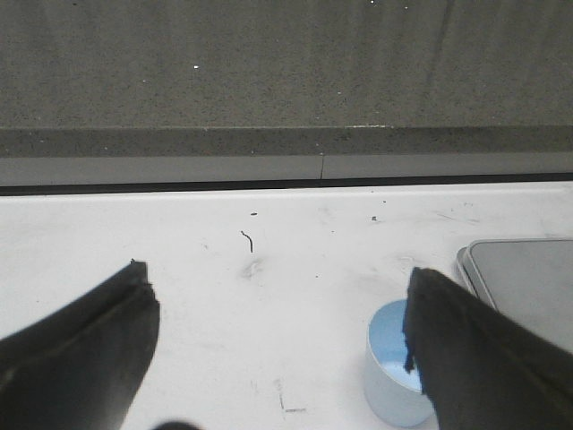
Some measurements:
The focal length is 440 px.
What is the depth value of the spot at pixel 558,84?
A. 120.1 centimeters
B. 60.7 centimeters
B.
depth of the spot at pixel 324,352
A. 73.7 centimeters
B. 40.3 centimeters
B.
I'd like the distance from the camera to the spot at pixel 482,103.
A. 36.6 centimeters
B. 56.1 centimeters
B.
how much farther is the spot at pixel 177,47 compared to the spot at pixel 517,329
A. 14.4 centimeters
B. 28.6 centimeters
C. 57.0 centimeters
C.
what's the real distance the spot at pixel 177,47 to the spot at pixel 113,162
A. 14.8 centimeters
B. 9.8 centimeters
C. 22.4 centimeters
C.
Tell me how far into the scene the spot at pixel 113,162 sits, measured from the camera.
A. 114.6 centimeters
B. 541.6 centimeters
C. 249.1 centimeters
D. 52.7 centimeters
D.
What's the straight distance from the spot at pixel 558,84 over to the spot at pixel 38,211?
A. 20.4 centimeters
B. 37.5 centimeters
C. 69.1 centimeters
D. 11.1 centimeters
C.
